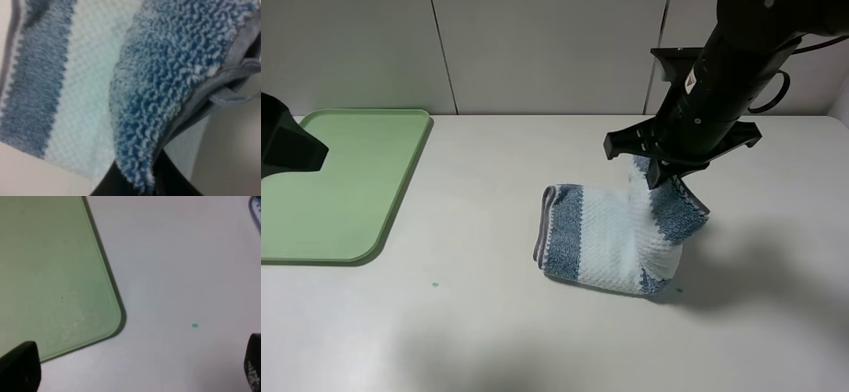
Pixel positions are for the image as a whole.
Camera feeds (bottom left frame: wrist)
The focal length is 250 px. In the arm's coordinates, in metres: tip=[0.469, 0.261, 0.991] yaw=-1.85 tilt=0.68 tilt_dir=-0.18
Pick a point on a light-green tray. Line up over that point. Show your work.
Light-green tray: pixel (49, 278)
Where the gripper would land: (148, 362)
Error right in the picture ≈ -0.160 m
Error up in the picture ≈ 0.136 m
Picture right, in the arm's axes = (cos(yaw), sin(yaw)) = (cos(-1.85), sin(-1.85)) = (-0.276, -0.961)
Picture up, in the arm's axes = (-sin(yaw), cos(yaw)) = (0.961, -0.276)
Move = error right × picture right + error up × picture up = -0.160 × (-0.276, -0.961) + 0.136 × (0.961, -0.276) = (0.175, 0.116) m
New position = tip + move = (0.469, 0.261) + (0.175, 0.116) = (0.644, 0.377) m
Length of the move = √(0.175² + 0.116²) = 0.210 m
Lined up already (within 0.02 m)? 0.210 ≥ 0.02, so no
